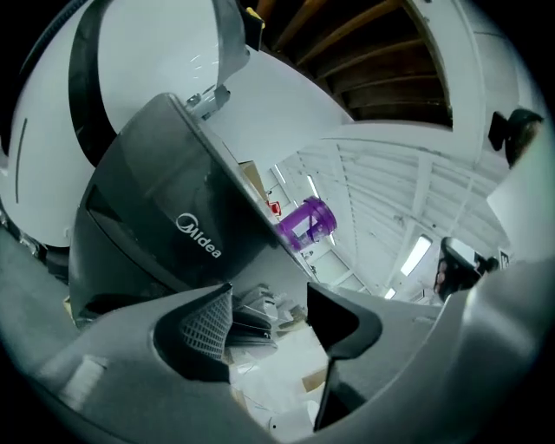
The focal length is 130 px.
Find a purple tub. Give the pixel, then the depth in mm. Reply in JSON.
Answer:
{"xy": [305, 221], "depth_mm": 432}

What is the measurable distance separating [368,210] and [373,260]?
2.04 meters

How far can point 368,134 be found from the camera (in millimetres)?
1290

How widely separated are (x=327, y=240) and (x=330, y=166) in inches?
177.09

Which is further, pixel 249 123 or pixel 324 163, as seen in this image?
pixel 324 163

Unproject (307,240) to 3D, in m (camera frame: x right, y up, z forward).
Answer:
(0.109, -0.070, 0.443)

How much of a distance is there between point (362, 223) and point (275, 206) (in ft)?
10.66

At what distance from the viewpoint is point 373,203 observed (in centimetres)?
236.6

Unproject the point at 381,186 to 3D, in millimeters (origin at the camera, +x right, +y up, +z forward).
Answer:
(1870, 592, 1904)

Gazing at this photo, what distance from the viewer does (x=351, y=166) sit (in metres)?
2.33

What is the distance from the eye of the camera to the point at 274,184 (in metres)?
7.40

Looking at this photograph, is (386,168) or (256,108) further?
(386,168)

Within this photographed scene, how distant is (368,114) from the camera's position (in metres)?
1.20

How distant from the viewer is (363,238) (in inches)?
136.05

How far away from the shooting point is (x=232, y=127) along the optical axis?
45.35 inches

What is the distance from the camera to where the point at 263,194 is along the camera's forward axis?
1345 mm

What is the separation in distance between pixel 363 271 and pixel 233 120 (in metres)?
6.42

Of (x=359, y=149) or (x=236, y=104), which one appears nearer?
(x=236, y=104)
